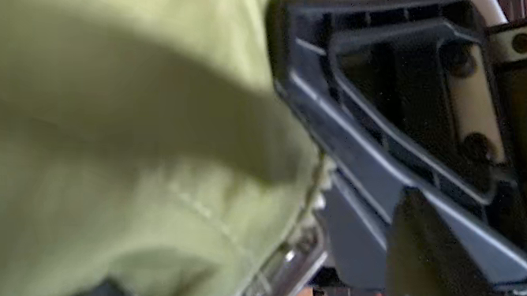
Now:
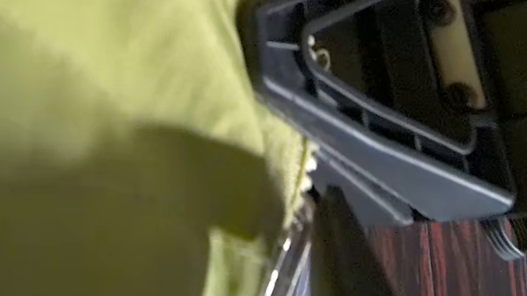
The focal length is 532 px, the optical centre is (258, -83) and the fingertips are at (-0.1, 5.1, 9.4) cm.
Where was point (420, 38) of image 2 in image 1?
[440, 84]
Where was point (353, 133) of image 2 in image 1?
[371, 152]
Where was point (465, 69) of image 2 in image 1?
[484, 121]
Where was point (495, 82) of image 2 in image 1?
[514, 142]
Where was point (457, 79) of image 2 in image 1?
[476, 129]
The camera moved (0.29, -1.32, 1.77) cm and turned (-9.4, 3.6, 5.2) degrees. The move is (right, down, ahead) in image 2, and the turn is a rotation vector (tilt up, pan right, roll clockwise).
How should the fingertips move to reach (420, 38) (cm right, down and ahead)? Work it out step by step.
In image 1: (440, 84)
Lens distortion: small, but non-square pixels can throw off triangulation
Estimated depth ≈ 13.8 cm
Right of the camera ≈ 4.2 cm
Down from the camera ≈ 2.9 cm
Offset = (right, down, depth) - fingertips = (4.2, 2.9, 13.8) - (-0.1, 5.1, 9.4) = (4.3, -2.2, 4.4) cm
Is that point where the fingertips would close? no
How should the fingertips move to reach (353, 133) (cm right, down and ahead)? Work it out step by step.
In image 1: (371, 152)
Lens distortion: small
Corrected for the turn = (371, 152) rotated by (9.4, -3.6, -5.2) degrees = (347, 43)
Disparity in y = 43 - 133 = -90 px
Pixels from centre = 43 - (-83) = 126 px
Depth = (focal length · move down - pixels from centre · move ahead) / disparity = (532 · (-1.32) - 126 · 1.77) / (-90) = (-702.24 - 223.02) / (-90) = -925.26 / (-90) = 10.3 cm
Right of the camera ≈ 1.8 cm
Down from the camera ≈ 3.9 cm
Offset = (right, down, depth) - fingertips = (1.8, 3.9, 10.3) - (-0.1, 5.1, 9.4) = (1.9, -1.2, 0.9) cm
Is that point where the fingertips would close? maybe
